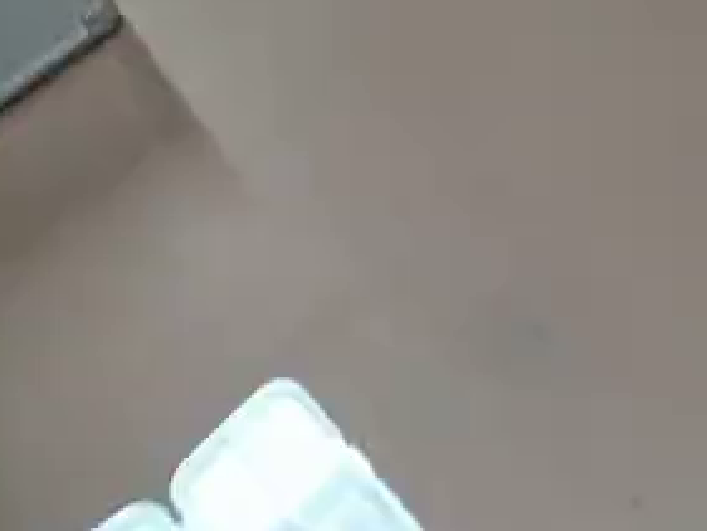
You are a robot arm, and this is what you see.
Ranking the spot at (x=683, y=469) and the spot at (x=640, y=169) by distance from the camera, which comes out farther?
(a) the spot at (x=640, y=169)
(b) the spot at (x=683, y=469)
a
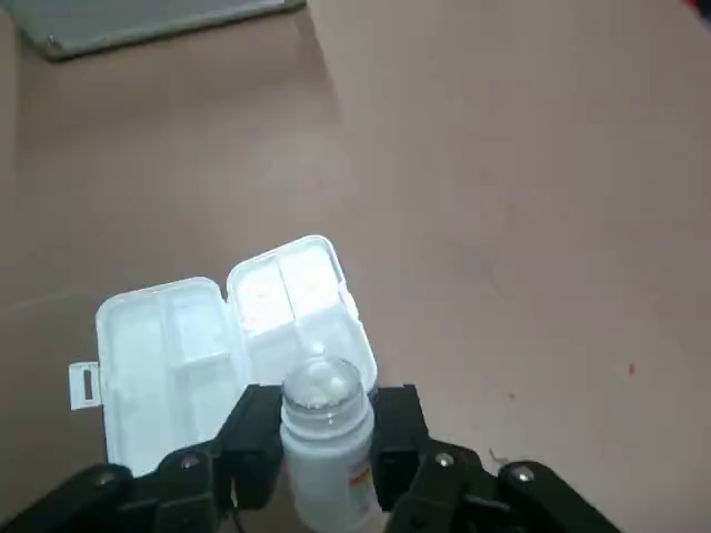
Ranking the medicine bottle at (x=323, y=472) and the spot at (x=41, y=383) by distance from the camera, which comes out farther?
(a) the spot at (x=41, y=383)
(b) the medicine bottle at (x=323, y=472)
a
